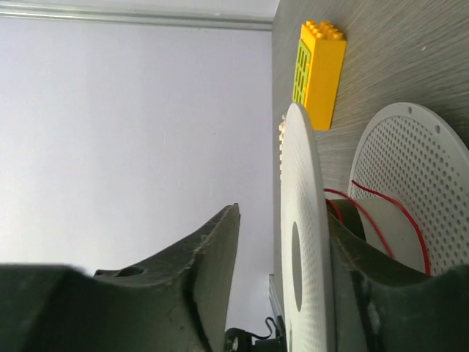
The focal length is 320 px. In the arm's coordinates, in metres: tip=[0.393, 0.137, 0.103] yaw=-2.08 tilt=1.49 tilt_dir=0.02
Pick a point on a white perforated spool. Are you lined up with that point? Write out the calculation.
White perforated spool: pixel (413, 164)
Going straight down, the gripper lands at: (422, 214)
Gap right in the image ≈ -0.006 m
Gap up in the image ≈ 0.027 m
Image right, in the arm's axes = (cos(yaw), sin(yaw)) = (cos(-2.08), sin(-2.08)) = (-0.487, -0.873)
Image up, in the arm's axes = (-sin(yaw), cos(yaw)) = (0.873, -0.487)
Move = gap right × image right + gap up × image up = -0.006 × (-0.487, -0.873) + 0.027 × (0.873, -0.487) = (0.026, -0.008) m
Goal = tip + move = (0.393, 0.137) + (0.026, -0.008) = (0.419, 0.129) m
Length of the move = √(0.026² + (-0.008)²) = 0.027 m
Lined up (within 0.02 m)? 0.027 ≥ 0.02, so no
